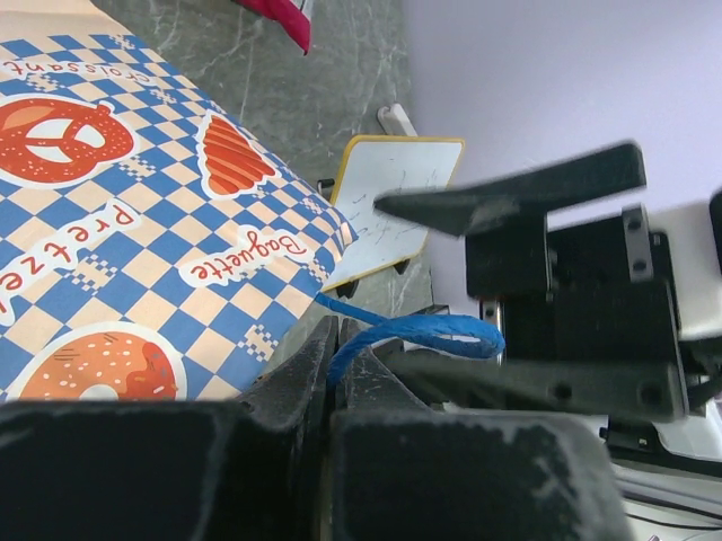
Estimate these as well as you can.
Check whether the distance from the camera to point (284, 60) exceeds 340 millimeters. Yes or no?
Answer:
yes
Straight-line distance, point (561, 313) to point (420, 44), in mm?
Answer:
Around 803 millimeters, point to point.
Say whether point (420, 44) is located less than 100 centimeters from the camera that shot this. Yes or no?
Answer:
yes
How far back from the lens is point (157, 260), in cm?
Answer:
Point (157, 260) sits about 15.4 centimeters away.
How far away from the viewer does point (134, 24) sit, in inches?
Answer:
I'd say 16.8 inches.
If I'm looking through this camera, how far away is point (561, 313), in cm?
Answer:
About 21.7 centimeters.
